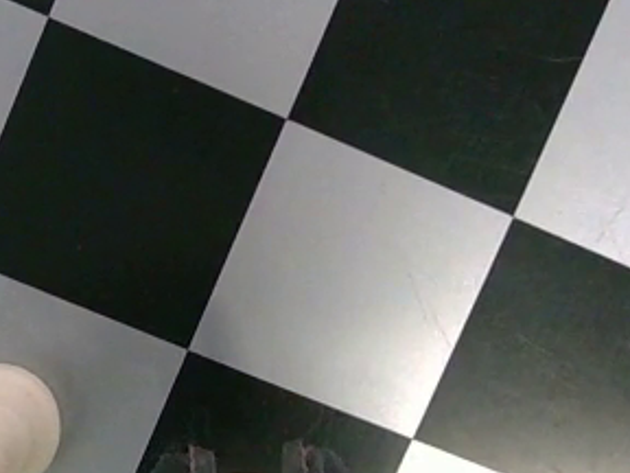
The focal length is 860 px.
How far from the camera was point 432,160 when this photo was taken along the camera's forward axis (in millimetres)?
109

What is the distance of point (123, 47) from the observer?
102mm

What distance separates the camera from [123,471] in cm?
11.0

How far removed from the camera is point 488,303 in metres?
0.113

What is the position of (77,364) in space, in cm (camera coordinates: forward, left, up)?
(10.7, 3.0, -1.6)

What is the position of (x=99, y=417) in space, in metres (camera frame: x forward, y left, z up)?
(0.108, 0.027, -0.023)

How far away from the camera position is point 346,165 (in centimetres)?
10.8

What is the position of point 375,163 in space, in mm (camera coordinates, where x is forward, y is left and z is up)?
(108, -7, 9)

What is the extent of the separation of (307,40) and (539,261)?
0.041m

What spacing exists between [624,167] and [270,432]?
0.057 metres

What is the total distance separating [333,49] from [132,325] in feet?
0.140

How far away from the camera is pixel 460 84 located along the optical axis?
108mm

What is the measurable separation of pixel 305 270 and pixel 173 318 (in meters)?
0.018

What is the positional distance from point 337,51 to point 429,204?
2.3 centimetres

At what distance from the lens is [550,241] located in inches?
4.44

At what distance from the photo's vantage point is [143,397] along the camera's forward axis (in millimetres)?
109

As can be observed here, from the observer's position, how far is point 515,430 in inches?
4.57
